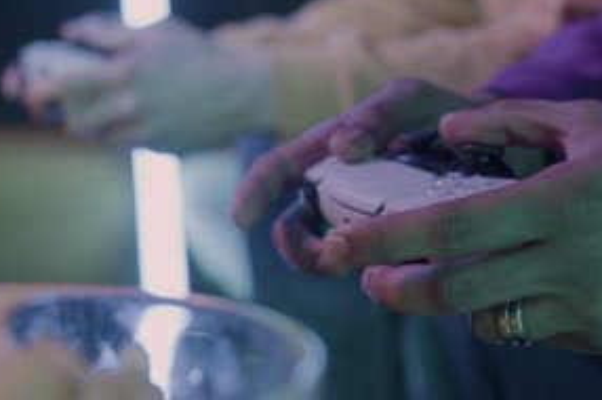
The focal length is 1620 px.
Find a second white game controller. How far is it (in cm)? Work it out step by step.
Pixel: (53, 62)
Opposite edges: (19, 68), (102, 53)
Apparent size = √((102 − 19)² + (68 − 53)²) = 84 px
Actual size ≈ 5.8 cm
Depth = focal length × actual size / apparent size = 1620 × 5.8 / 84 = 111.9 cm
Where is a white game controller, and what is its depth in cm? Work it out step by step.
Pixel: (403, 182)
Opposite edges: (306, 196), (506, 165)
Apparent size = √((506 − 306)² + (196 − 165)²) = 202 px
Actual size ≈ 7.8 cm
Depth = focal length × actual size / apparent size = 1620 × 7.8 / 202 = 62.6 cm
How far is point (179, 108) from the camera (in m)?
1.025
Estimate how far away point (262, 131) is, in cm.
98.0
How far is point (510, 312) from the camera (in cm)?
60.5
